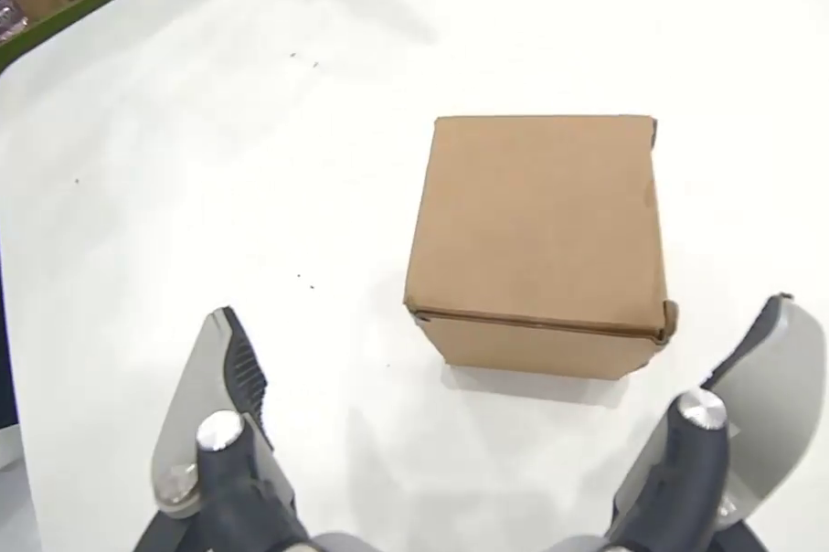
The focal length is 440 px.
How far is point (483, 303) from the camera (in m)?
0.138
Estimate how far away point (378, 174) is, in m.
0.261
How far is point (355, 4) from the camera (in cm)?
32.6
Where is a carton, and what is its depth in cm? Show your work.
Position in the image: (540, 240)
Edges: (411, 248), (662, 248)
Apparent size = 662 - 411 = 251 px
Real size ≈ 8.2 cm
Depth = focal length × real size / apparent size = 440 × 8.2 / 251 = 14.4 cm
